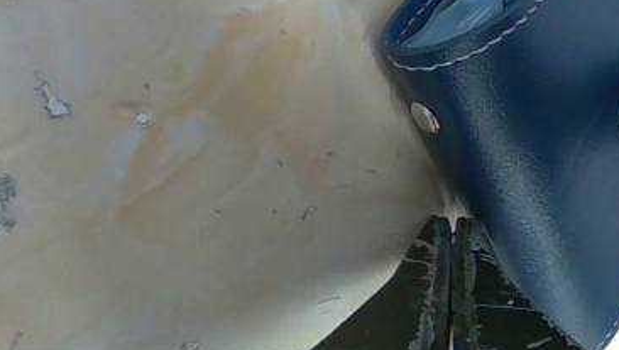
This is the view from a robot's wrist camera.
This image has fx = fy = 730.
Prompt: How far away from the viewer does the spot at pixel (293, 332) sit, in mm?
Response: 137

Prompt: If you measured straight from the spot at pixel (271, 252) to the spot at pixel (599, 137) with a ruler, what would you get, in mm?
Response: 72

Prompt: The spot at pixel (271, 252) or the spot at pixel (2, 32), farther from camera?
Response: spot at pixel (271, 252)

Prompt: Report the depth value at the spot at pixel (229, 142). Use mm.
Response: 116

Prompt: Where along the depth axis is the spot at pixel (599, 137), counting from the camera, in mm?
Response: 146

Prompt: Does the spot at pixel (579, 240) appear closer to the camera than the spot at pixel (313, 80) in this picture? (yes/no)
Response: No.

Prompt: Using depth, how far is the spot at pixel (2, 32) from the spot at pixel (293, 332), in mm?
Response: 71

